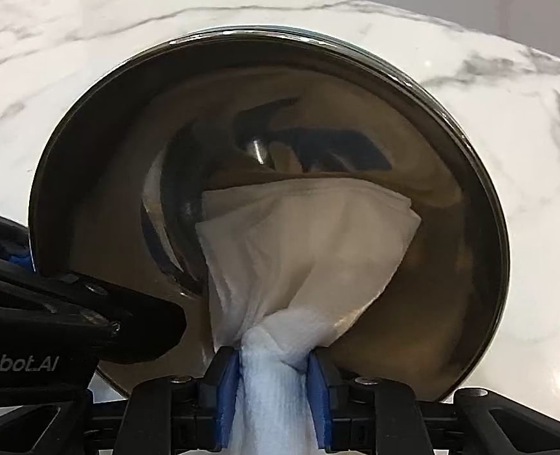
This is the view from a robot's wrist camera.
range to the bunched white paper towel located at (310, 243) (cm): 12.6
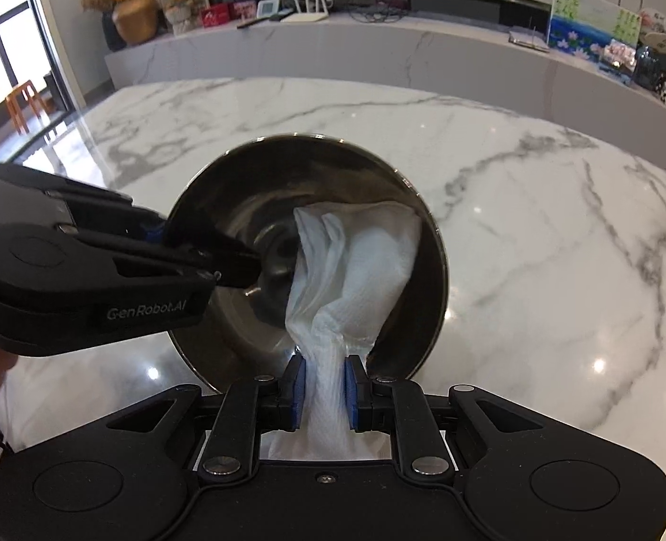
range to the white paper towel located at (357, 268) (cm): 13.8
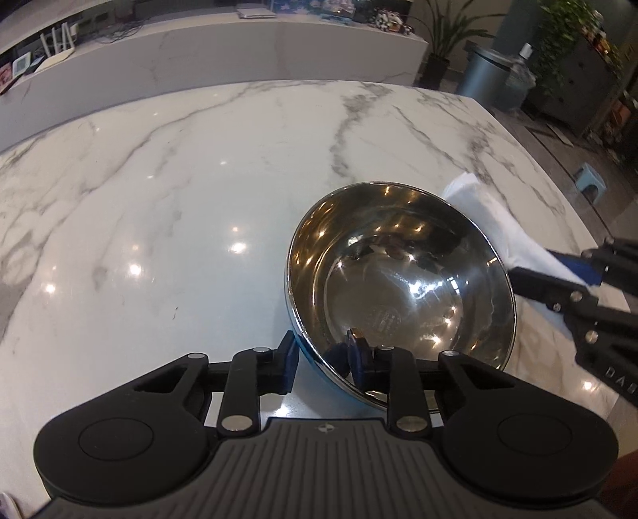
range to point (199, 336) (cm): 17.1
